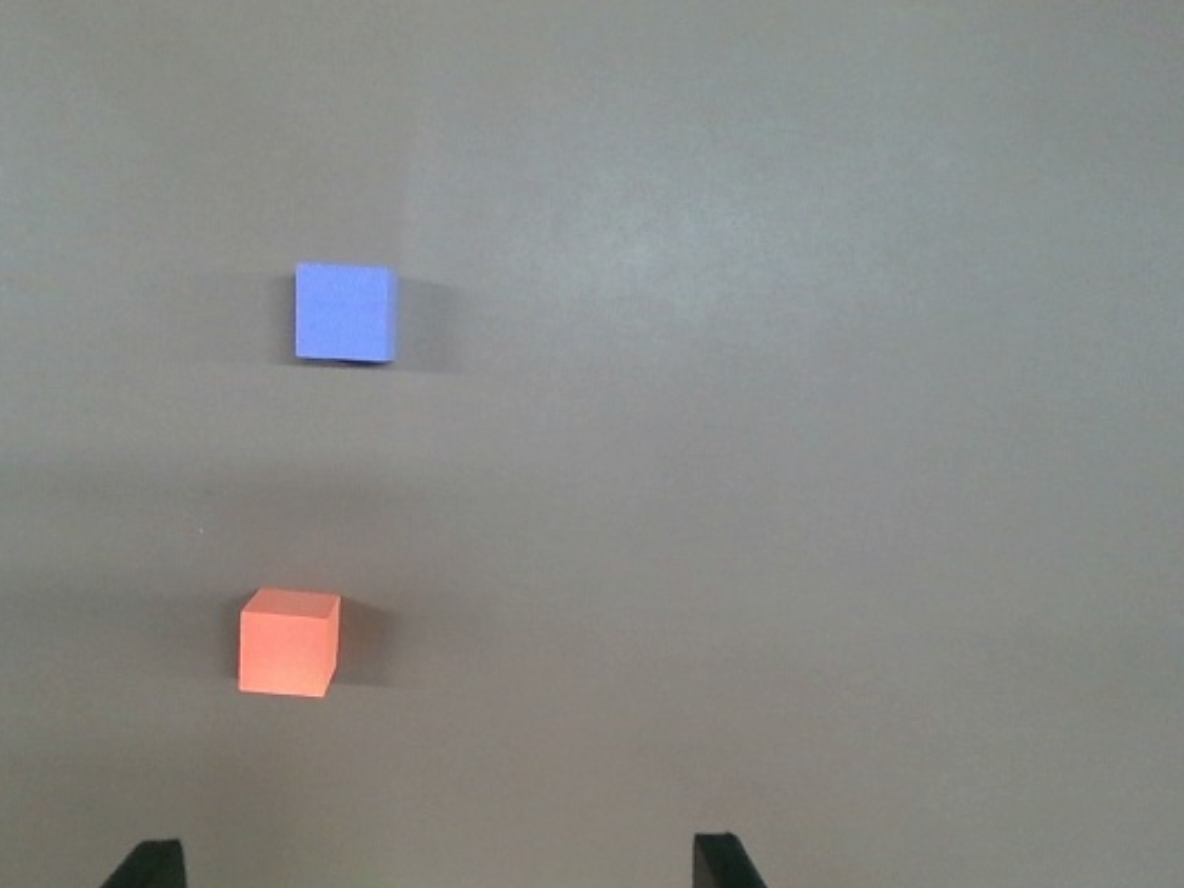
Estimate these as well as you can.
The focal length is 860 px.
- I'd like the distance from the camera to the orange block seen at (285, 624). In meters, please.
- Around 0.613 meters
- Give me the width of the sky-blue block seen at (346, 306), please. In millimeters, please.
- Around 65 millimeters
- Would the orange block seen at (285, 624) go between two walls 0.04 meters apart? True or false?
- False
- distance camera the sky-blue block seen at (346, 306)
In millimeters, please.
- Around 564 millimeters
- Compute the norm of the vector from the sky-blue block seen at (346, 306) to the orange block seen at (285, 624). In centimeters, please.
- Around 22.5 centimeters
